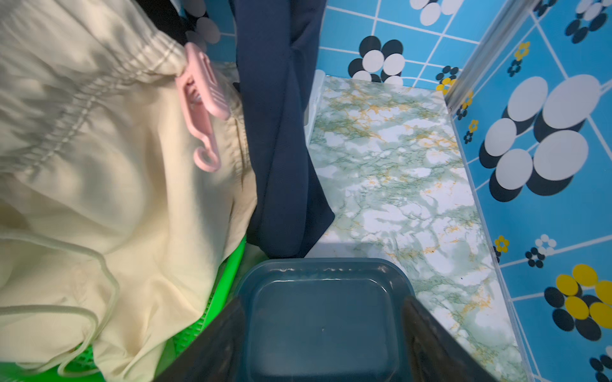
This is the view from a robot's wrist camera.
Can you tell me the distance from the gripper's fingers to the navy fabric at (277, 25)? Give it in mm. Format: JSON
Answer:
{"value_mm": 139}
Tell me whether the pink clothespin is left or right of the end effector. Format: JSON
Answer:
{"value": "left"}
Distance the end effector must still advance to come level with the pink clothespin? Give it in mm. Format: JSON
Answer:
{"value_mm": 67}
In camera terms, does the TCP go up or down to point at the pink clothespin? Format: JSON
Answer:
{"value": "up"}
